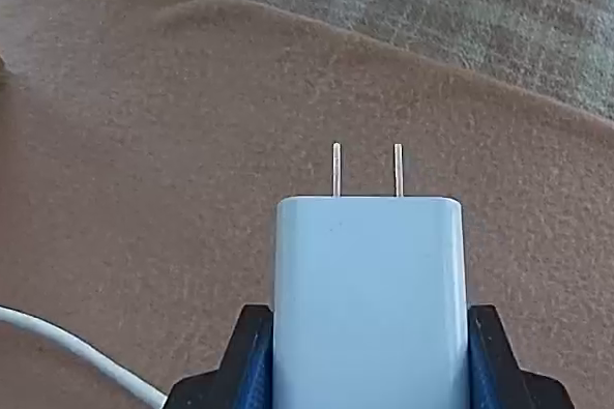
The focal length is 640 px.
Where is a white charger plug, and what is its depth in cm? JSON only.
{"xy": [372, 273], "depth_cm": 11.2}
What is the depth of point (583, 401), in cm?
16.9
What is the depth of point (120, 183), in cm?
20.4
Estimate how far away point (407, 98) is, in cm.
21.8
